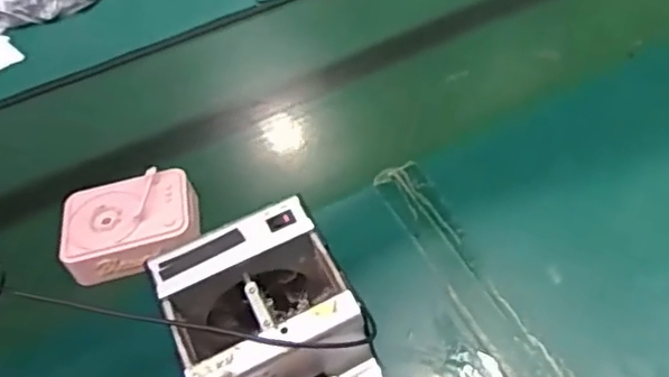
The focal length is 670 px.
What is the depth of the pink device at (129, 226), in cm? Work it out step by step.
Endpoints: (58, 250), (199, 205)
True span ~ 15.5 cm
Span in the image = sqrt((199 - 58)**2 + (250 - 205)**2) = 148 px
Depth = focal length * true span / span in the image = 670 * 15.5 / 148 = 70.2 cm
